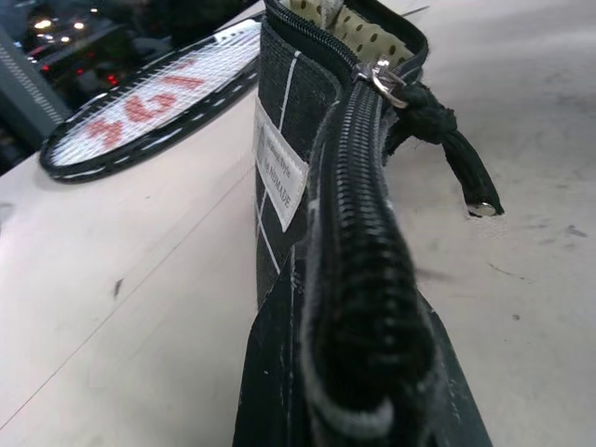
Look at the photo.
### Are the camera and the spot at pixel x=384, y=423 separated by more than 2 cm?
Yes.

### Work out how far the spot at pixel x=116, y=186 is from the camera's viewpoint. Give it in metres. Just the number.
0.339

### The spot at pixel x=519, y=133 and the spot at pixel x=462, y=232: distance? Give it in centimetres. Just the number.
8.1

